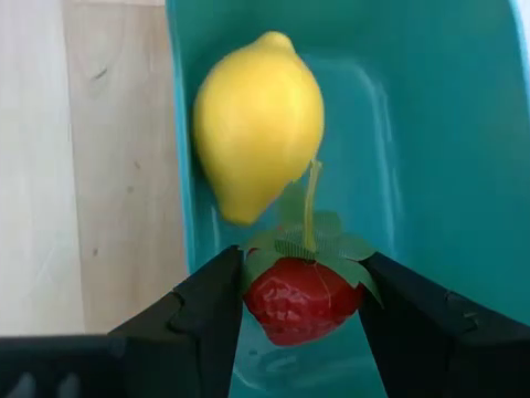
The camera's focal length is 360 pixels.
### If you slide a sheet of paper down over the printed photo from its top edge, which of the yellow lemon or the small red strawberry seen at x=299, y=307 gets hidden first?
the yellow lemon

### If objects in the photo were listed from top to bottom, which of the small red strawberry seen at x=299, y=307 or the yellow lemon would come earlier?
the yellow lemon

